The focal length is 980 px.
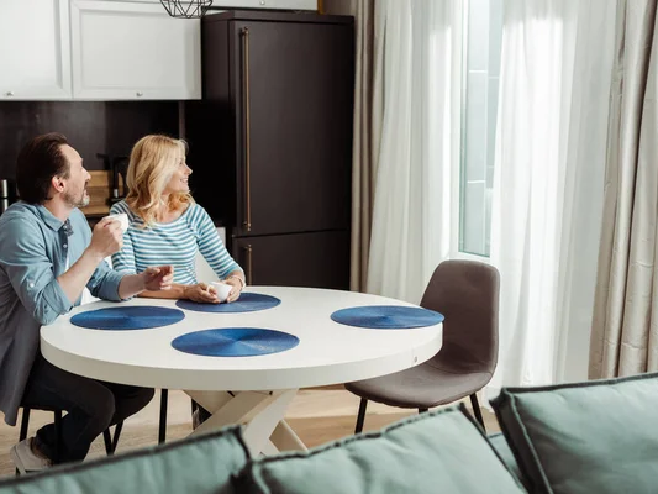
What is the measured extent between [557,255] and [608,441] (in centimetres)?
218

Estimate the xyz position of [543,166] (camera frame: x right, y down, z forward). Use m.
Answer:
(0.86, -0.33, 3.92)

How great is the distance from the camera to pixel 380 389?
3180mm

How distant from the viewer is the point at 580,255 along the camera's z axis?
378cm

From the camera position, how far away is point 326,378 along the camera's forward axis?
8.20 ft

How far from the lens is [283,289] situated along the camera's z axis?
346 cm

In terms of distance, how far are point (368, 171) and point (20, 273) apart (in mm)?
2439

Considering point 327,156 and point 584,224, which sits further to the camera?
point 327,156

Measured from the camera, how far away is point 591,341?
358 centimetres

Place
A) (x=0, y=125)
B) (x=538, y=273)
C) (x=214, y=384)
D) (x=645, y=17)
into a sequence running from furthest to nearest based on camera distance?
(x=0, y=125)
(x=538, y=273)
(x=645, y=17)
(x=214, y=384)

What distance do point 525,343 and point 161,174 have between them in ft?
5.52

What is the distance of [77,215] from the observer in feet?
10.9

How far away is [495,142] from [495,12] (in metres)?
0.58

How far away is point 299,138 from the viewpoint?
486cm

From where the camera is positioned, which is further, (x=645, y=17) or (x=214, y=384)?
(x=645, y=17)

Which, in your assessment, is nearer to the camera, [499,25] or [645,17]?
[645,17]

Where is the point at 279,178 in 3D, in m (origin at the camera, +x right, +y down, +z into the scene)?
(-0.24, -0.34, 4.82)

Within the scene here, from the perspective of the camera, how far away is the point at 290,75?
188 inches

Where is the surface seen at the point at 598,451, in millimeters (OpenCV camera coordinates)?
(488, 370, 1770)

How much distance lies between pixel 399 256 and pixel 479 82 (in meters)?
0.95

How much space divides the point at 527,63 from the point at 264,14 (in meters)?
1.39

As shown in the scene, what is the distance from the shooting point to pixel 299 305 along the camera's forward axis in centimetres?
318

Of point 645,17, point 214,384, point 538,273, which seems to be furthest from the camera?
point 538,273
